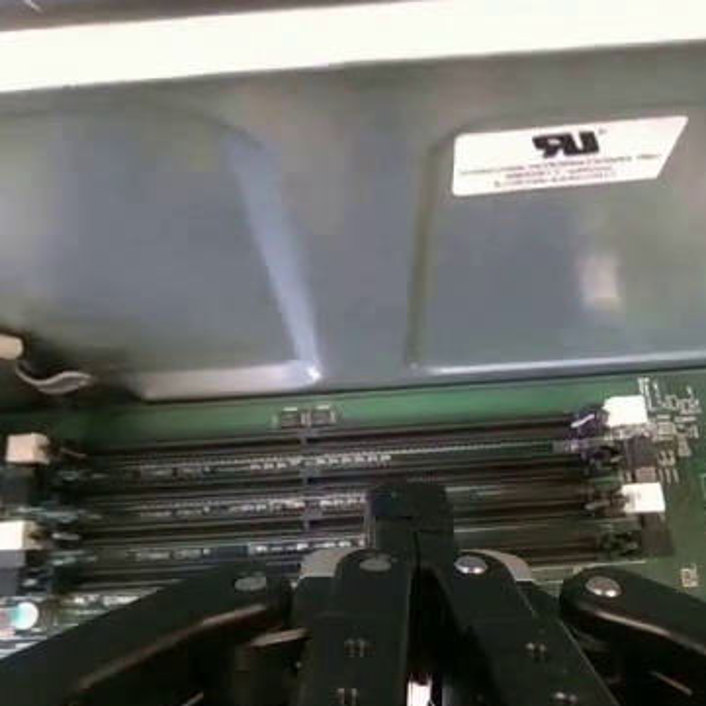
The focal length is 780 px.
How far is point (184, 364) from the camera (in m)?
0.193
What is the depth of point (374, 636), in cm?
9.3
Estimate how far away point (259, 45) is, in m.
0.069
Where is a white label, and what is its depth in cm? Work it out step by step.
Location: (624, 149)
Opposite edges: (454, 165), (674, 145)
Size in pixels = √((674 − 454)² + (165 − 145)²) = 221 px
True size ≈ 3.0 cm
Distance = focal length × true size ÷ size in pixels = 780 × 3.0 ÷ 221 = 10.6 cm
